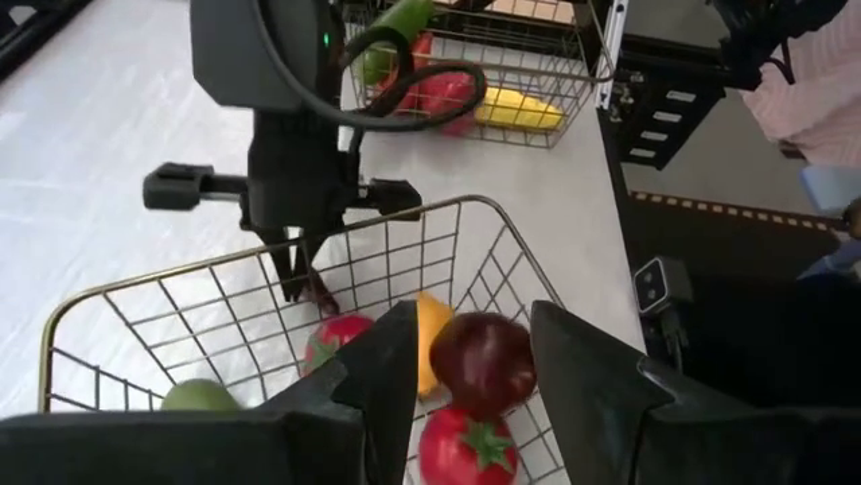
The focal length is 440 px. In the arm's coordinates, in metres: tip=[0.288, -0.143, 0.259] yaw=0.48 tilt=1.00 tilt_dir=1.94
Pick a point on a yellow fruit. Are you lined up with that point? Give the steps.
Yellow fruit: at (435, 311)
Going straight down, the gripper lands at: (390, 484)
Error right in the image ≈ 0.017 m
Error up in the image ≈ 0.094 m
Image right, in the arm's axes = (cos(yaw), sin(yaw)) = (cos(0.48), sin(0.48)) = (0.887, 0.462)
Image up, in the arm's axes = (-sin(yaw), cos(yaw)) = (-0.462, 0.887)
Move = error right × image right + error up × image up = 0.017 × (0.887, 0.462) + 0.094 × (-0.462, 0.887) = (-0.028, 0.091) m
Goal = tip + move = (0.288, -0.143) + (-0.028, 0.091) = (0.260, -0.052) m
Length of the move = √((-0.028)² + 0.091²) = 0.095 m
Lined up (within 0.02 m)? 0.095 ≥ 0.02, so no
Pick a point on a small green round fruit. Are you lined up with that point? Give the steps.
Small green round fruit: at (198, 395)
Going straight down, the gripper lands at: (390, 484)
Error right in the image ≈ -0.137 m
Error up in the image ≈ 0.046 m
Image right, in the arm's axes = (cos(yaw), sin(yaw)) = (cos(0.48), sin(0.48)) = (0.887, 0.462)
Image up, in the arm's axes = (-sin(yaw), cos(yaw)) = (-0.462, 0.887)
Move = error right × image right + error up × image up = -0.137 × (0.887, 0.462) + 0.046 × (-0.462, 0.887) = (-0.143, -0.022) m
Goal = tip + move = (0.288, -0.143) + (-0.143, -0.022) = (0.145, -0.165) m
Length of the move = √((-0.143)² + (-0.022)²) = 0.145 m
Lined up (within 0.02 m)? 0.145 ≥ 0.02, so no
